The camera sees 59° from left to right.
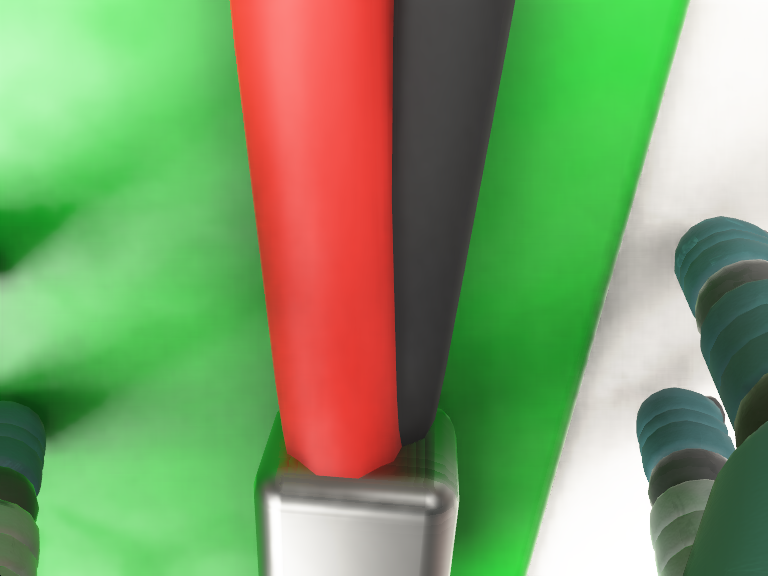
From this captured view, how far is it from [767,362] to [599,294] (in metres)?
0.048

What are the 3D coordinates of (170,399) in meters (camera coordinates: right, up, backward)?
(-0.042, -0.022, -0.134)

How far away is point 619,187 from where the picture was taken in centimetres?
11.7

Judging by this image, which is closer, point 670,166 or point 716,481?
point 716,481

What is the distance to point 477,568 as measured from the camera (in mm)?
160

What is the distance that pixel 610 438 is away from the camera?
0.512 ft

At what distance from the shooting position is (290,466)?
11.2cm

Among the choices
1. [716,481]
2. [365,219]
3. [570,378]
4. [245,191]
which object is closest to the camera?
[716,481]

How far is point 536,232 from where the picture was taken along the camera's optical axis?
121mm

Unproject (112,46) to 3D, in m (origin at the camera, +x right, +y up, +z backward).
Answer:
(-0.041, 0.037, -0.104)

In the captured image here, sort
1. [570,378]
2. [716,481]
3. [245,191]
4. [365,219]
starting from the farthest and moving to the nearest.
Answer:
[570,378] > [245,191] > [365,219] > [716,481]

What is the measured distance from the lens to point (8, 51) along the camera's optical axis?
4.07 inches

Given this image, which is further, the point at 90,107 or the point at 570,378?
the point at 570,378

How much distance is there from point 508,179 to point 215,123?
0.162 feet

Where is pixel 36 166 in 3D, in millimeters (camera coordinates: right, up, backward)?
(-57, 20, -112)

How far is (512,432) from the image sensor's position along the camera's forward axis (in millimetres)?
141

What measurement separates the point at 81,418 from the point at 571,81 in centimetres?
11.1

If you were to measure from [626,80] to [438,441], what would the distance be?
68 mm

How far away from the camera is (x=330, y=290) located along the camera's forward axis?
96mm

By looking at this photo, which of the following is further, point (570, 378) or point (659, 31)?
point (570, 378)

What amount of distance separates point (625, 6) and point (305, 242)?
2.40 inches

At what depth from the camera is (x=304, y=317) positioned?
0.098 m
